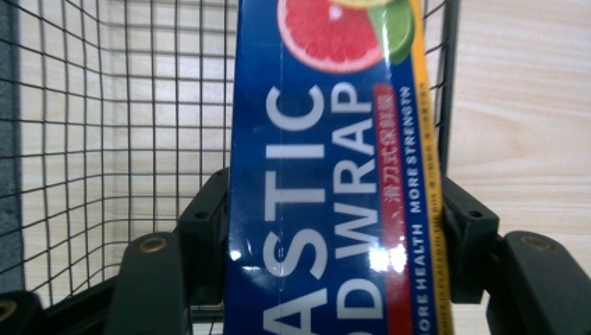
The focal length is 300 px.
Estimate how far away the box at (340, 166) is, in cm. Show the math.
Actual size ≈ 5.0 cm
Edge pixels: (232, 166), (436, 166)
Apparent size = 436 - 232 = 204 px
Depth = focal length · actual size / apparent size = 300 · 5.0 / 204 = 7.4 cm
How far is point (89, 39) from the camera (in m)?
0.157
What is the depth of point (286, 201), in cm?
7.2
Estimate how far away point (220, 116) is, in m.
0.169
